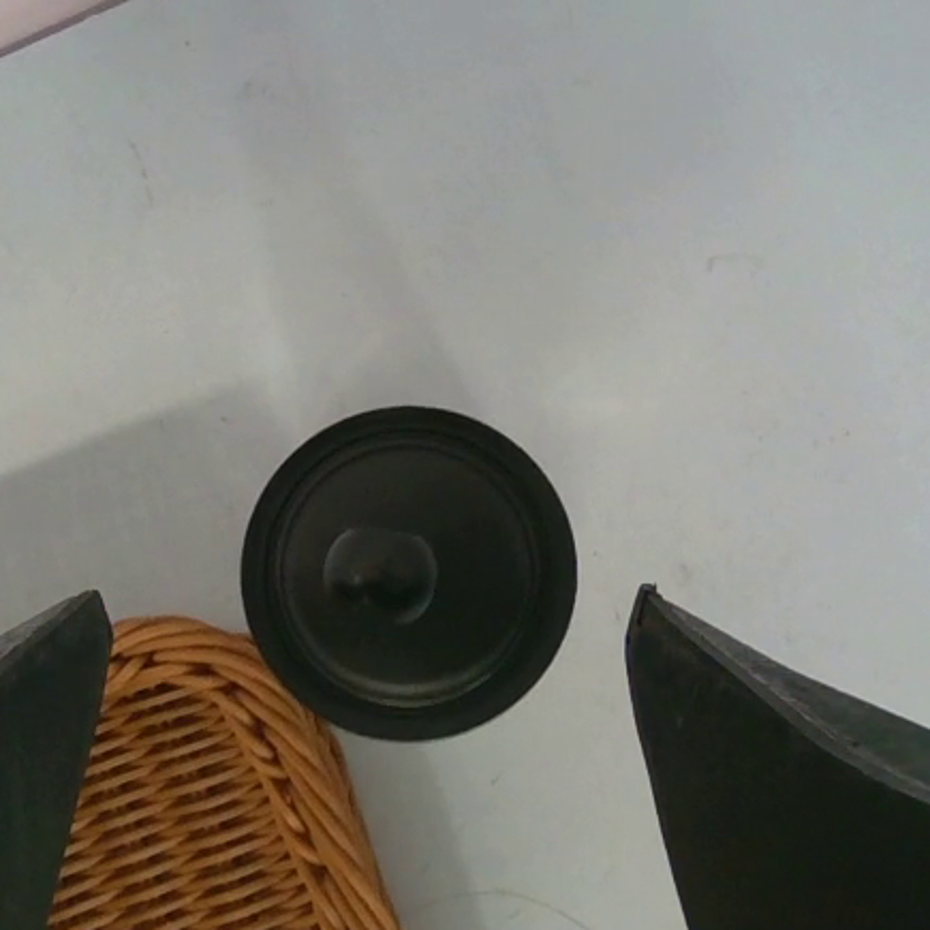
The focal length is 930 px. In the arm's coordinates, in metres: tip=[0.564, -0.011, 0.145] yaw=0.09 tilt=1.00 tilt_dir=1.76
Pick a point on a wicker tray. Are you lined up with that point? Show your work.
Wicker tray: at (223, 920)
Spot straight below the gripper: (378, 616)
Gap right in the picture ~ -0.061 m
Gap up in the picture ~ -0.090 m
Picture right, in the arm's axes = (cos(yaw), sin(yaw)) = (cos(0.09), sin(0.09)) = (0.996, 0.090)
Picture up, in the arm's axes = (-sin(yaw), cos(yaw)) = (-0.090, 0.996)
Move = gap right * picture right + gap up * picture up = -0.061 * (0.996, 0.090) + (-0.090) * (-0.090, 0.996) = (-0.053, -0.095) m
Goal = tip + move = (0.564, -0.011) + (-0.053, -0.095) = (0.511, -0.106) m
Length of the move = sqrt((-0.053)**2 + (-0.095)**2) = 0.109 m
Lined up (within 0.02 m)? 0.109 >= 0.02, so no
